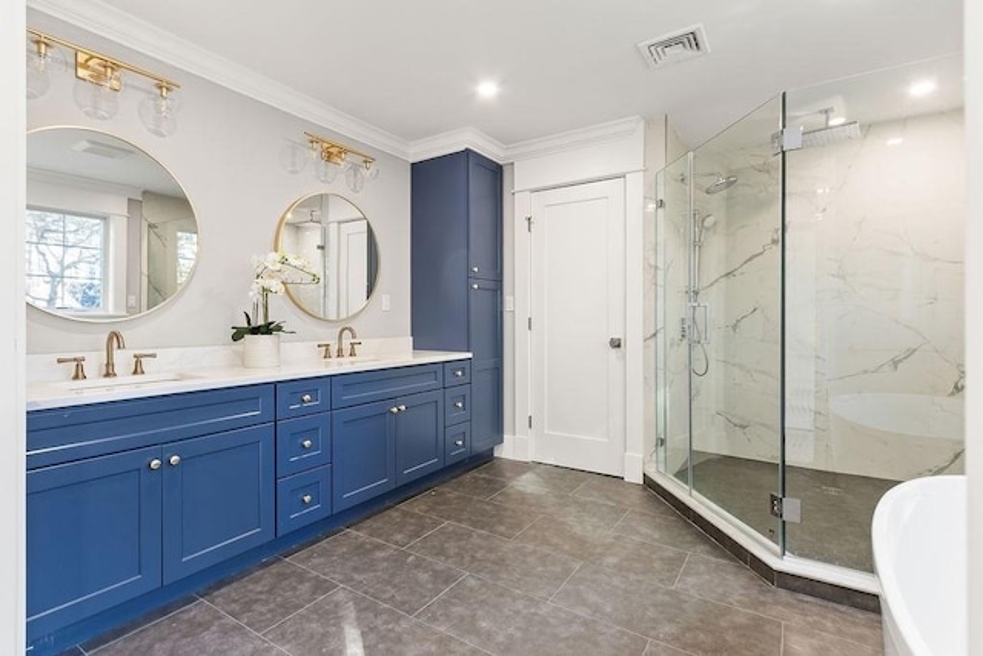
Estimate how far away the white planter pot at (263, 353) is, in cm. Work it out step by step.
Edges: (243, 351), (280, 351)
Physical size ≈ 19.2 cm
Apparent size = 280 - 243 = 37 px
Focal length ≈ 460 px
Distance from the camera = focal length * physical size / apparent size = 460 * 19.2 / 37 = 238.7 cm
